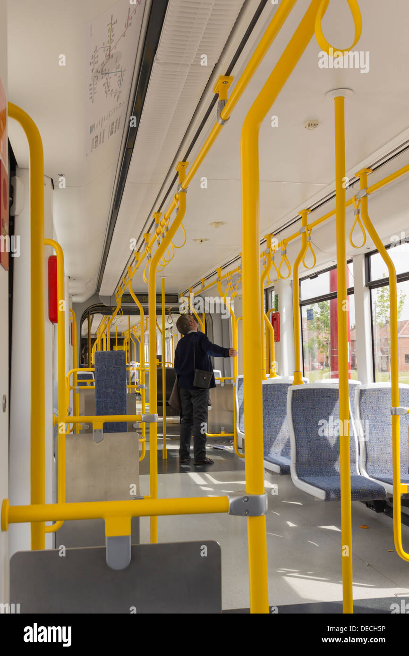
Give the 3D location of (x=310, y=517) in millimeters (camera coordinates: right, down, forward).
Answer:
(798, 1431, 3939)

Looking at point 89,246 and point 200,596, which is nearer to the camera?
point 200,596

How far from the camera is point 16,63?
86.7 inches

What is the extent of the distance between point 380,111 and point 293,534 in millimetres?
2731

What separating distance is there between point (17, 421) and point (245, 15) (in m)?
2.04

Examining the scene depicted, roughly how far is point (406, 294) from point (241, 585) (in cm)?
338

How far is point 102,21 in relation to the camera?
1919 mm

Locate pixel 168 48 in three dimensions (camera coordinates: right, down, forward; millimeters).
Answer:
(-143, -1103, 2066)

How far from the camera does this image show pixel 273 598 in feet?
8.60

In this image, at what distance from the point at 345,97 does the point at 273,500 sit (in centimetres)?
318

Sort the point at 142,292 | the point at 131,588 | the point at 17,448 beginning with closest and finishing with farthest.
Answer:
the point at 131,588 < the point at 17,448 < the point at 142,292

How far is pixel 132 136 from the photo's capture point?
3.12m

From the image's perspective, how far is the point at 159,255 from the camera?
8.29ft

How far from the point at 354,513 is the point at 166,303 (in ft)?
29.1

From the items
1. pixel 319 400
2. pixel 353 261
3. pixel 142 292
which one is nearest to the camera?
pixel 319 400

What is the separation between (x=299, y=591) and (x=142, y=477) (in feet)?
9.06

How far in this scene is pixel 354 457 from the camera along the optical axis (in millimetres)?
3756

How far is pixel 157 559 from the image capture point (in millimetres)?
992

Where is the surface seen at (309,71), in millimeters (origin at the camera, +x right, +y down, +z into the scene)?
(492, -1199, 2449)

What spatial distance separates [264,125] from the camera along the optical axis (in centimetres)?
306

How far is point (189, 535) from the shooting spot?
3562 millimetres

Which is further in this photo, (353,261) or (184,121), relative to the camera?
(353,261)

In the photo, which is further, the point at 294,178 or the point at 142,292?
the point at 142,292
